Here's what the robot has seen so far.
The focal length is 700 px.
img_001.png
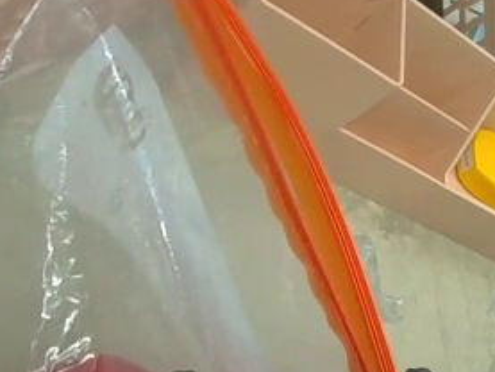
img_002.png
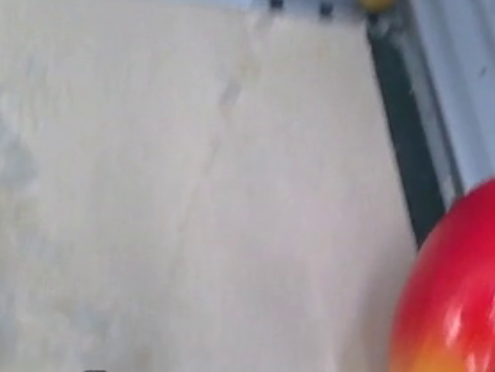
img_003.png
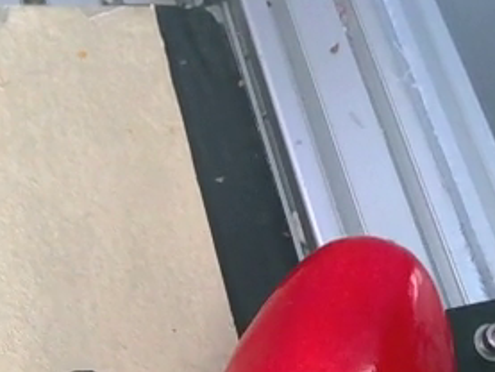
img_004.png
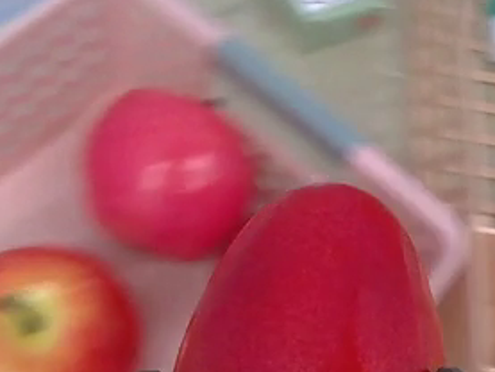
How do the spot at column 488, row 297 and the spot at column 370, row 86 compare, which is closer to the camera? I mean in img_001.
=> the spot at column 370, row 86
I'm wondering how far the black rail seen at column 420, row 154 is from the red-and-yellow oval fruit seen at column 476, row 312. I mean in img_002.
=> 0.129 m
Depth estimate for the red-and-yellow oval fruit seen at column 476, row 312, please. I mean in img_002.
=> 0.234 m
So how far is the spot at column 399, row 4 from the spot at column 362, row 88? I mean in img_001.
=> 0.057 m
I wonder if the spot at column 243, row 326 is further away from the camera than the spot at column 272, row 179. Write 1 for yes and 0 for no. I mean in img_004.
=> 0
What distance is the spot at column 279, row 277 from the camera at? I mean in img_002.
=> 0.287 m
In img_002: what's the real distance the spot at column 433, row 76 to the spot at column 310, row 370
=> 0.188 m
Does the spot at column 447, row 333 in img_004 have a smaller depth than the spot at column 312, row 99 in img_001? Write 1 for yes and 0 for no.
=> 1
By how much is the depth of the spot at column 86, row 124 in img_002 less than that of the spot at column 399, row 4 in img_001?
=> 0.058 m
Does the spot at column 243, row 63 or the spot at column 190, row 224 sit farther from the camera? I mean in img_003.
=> the spot at column 243, row 63
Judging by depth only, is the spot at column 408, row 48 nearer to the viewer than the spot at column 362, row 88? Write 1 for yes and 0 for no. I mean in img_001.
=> 0
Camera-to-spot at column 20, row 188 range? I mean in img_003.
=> 0.229 m
